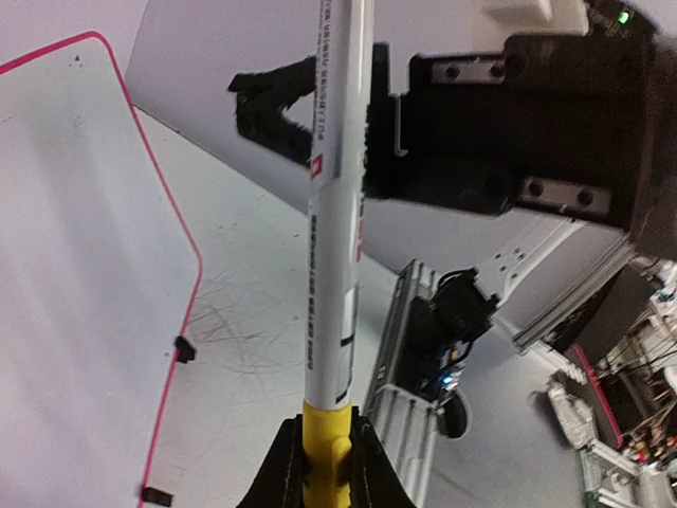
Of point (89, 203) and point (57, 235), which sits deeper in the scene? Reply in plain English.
Point (89, 203), I'd say.
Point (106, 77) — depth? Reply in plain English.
25.0 centimetres or so.
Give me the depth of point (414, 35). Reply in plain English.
Looks like 48.4 centimetres.
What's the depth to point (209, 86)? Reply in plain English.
Roughly 62.8 centimetres.
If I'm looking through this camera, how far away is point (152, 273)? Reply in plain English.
31.7 centimetres.
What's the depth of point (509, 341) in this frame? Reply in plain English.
It's roughly 69.0 centimetres from the lens.
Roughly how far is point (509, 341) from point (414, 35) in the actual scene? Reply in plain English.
The distance is about 62.3 centimetres.
